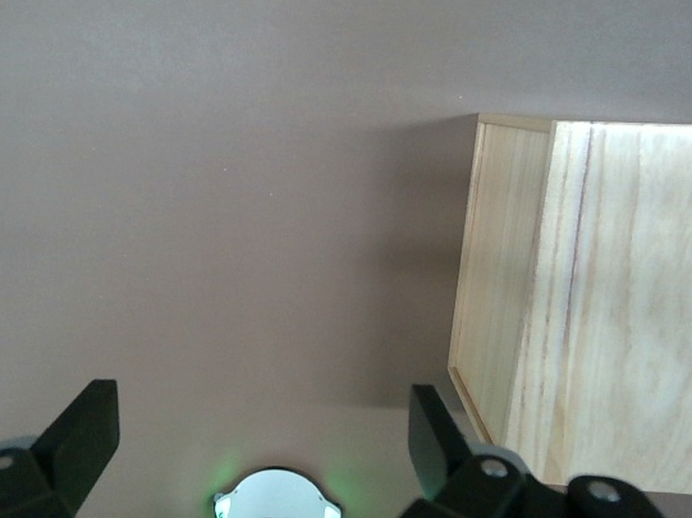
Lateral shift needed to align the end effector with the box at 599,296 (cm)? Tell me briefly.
Probably 27.2 centimetres right.
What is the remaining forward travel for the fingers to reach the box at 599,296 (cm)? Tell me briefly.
25.9 centimetres forward.
